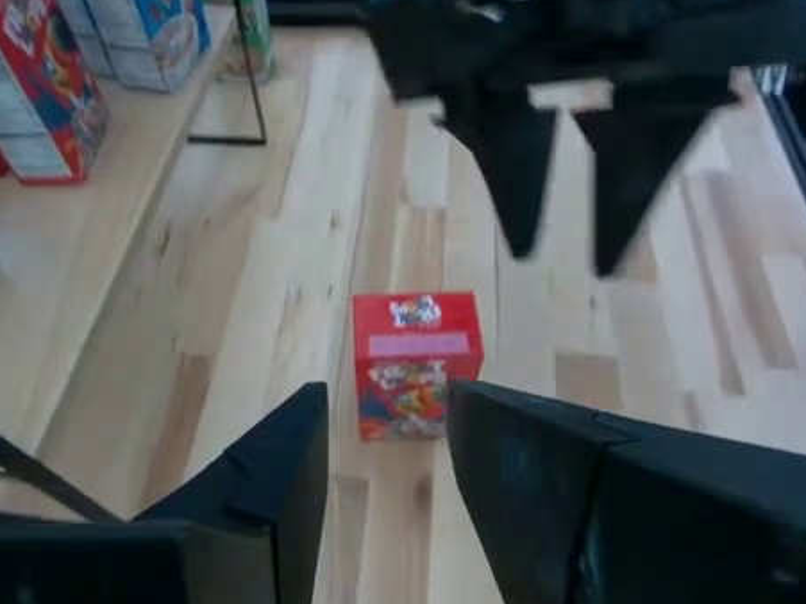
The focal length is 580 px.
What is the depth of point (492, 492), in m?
0.09
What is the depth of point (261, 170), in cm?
58.3
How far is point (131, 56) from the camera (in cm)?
40.2
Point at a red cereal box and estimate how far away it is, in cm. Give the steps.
Pixel: (417, 363)
Edge pixels: (354, 368), (480, 362)
Span in pixels = √((480 - 354)² + (368 - 362)²) = 126 px
True span ≈ 7.1 cm
Depth = focal length × true span / span in pixels = 580 × 7.1 / 126 = 32.7 cm
